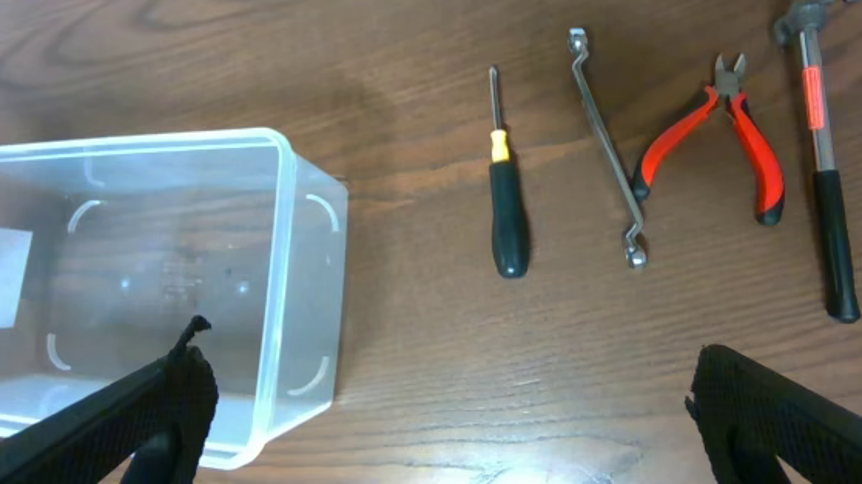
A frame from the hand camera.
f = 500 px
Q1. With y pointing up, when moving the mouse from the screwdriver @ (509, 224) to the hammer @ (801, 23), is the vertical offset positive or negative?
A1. positive

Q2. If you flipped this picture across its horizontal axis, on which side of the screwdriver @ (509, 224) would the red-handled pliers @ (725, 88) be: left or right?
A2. right

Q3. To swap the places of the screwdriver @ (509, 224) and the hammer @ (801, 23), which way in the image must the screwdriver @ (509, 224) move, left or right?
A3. right

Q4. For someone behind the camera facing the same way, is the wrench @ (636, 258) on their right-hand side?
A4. yes

